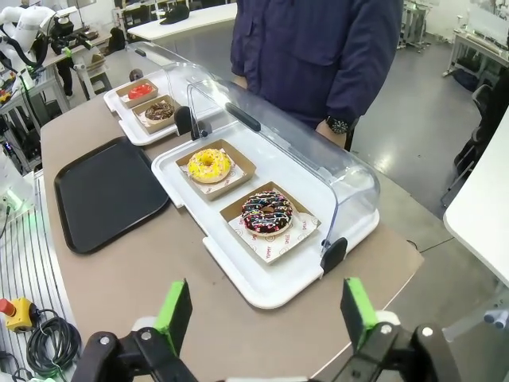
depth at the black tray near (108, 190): 63.4 centimetres
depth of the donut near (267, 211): 53.2 centimetres
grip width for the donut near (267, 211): 9.2 centimetres
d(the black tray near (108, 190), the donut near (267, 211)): 39.5 centimetres
